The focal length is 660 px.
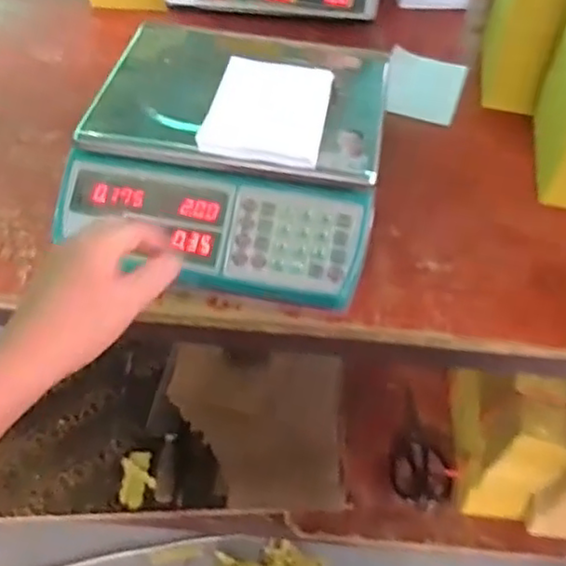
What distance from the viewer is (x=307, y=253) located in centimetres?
60.9

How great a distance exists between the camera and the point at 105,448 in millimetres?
1094

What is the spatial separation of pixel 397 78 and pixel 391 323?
1.247ft

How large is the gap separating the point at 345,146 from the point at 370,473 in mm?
649

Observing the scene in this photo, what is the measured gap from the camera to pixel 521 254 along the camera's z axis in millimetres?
696

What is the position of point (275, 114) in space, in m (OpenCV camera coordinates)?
(-0.008, -0.169, 0.645)

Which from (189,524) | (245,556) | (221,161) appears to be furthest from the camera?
(245,556)

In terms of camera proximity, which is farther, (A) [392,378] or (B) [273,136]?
(A) [392,378]

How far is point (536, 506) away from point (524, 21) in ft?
2.286

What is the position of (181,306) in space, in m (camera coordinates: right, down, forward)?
(-0.096, 0.021, 0.625)

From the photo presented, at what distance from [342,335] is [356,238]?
0.303ft

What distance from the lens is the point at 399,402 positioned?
1.130 m

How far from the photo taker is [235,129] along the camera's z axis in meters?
0.624

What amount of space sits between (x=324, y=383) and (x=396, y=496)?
0.211m

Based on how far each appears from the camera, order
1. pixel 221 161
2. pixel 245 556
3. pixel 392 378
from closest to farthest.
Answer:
1. pixel 221 161
2. pixel 392 378
3. pixel 245 556

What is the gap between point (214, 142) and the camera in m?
0.611

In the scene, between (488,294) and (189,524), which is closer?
(488,294)

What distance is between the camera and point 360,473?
3.606 feet

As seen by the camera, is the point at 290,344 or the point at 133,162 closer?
the point at 133,162

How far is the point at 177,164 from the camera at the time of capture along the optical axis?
63.0cm

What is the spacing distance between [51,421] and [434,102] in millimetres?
784

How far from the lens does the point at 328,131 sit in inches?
25.12

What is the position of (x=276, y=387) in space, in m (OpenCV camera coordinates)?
(-0.009, 0.162, 1.052)
